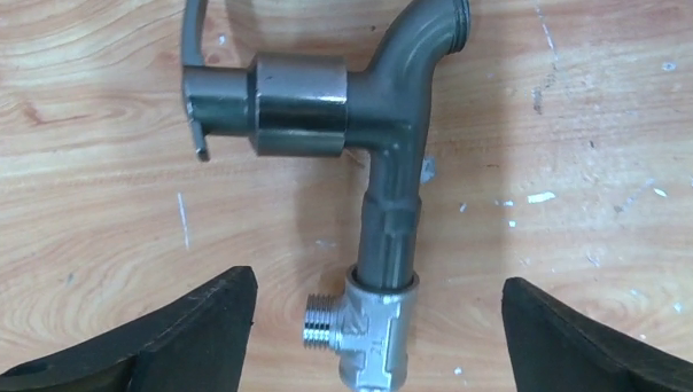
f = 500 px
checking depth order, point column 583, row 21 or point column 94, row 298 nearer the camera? point column 583, row 21
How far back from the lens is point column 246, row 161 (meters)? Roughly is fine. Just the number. 0.18
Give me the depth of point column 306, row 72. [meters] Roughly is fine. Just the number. 0.13
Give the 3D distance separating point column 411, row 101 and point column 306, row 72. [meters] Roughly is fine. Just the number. 0.03
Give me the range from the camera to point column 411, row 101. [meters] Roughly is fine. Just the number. 0.14
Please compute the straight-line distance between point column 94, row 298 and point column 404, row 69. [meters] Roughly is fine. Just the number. 0.17
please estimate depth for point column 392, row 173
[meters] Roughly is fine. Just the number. 0.15
